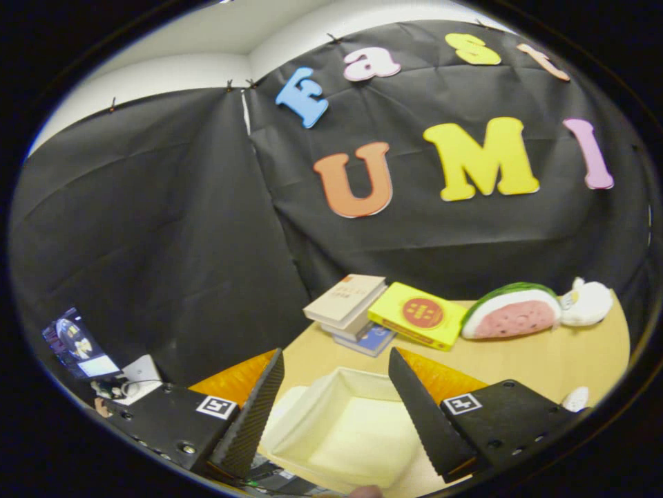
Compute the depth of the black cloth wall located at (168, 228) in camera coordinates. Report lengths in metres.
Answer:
0.748 meters.
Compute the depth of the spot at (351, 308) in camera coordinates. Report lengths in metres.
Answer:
0.653 meters.
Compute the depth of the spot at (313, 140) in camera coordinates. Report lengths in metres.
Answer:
0.940 meters.
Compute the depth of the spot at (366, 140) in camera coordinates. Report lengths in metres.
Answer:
0.809 meters.
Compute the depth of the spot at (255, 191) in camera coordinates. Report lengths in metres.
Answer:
1.058 meters.
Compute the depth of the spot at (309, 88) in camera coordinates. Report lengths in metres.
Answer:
0.800 meters.
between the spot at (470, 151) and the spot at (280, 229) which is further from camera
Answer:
The spot at (280, 229).
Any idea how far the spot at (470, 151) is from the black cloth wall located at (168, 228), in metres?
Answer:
1.207 meters.
